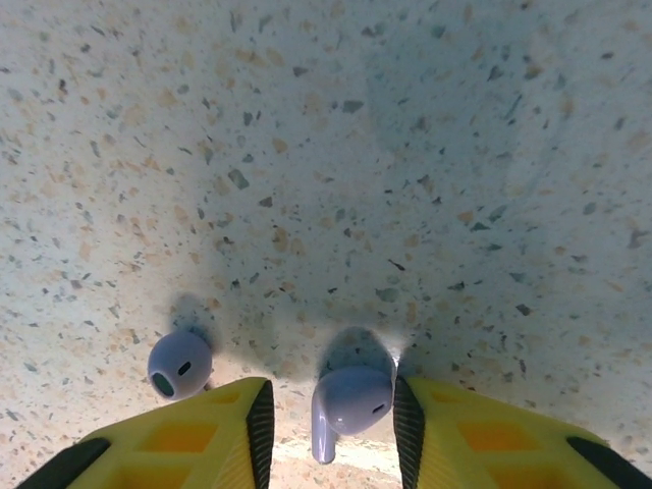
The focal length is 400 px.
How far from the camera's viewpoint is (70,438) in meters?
0.131

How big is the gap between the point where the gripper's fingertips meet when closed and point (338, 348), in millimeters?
11

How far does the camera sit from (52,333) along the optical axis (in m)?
0.115

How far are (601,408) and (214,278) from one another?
0.294ft

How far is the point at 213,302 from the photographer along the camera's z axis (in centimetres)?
9.8

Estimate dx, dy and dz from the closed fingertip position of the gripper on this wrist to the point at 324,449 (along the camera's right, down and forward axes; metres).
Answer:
(-0.002, 0.016, 0.006)

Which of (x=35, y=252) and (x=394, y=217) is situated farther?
(x=35, y=252)

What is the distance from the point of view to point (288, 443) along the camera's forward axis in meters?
0.108

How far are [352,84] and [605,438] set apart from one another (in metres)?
0.091

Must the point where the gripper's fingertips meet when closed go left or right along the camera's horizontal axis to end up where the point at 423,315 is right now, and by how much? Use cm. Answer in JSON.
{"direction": "right", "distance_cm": 1.9}

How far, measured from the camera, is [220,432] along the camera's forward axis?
0.213 feet

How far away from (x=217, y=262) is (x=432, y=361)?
54 mm

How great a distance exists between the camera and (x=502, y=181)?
0.239ft

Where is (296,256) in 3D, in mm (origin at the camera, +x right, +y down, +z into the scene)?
(-7, 2, 88)

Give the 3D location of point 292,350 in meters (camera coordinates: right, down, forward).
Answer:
(-0.008, 0.025, 0.097)

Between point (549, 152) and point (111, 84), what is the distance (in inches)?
3.47

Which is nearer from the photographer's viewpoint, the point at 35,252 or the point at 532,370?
the point at 532,370

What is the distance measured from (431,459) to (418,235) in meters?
0.040

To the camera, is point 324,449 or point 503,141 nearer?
point 503,141

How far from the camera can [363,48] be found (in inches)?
2.78

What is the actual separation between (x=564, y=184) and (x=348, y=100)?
42 mm

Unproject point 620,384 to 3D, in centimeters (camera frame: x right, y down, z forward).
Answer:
(6.0, 2.8, 8.1)

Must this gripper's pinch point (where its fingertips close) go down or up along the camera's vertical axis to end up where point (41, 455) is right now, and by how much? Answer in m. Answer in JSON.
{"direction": "down", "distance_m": 0.038}

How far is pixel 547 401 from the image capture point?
86 mm

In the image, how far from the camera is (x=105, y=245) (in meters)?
0.099
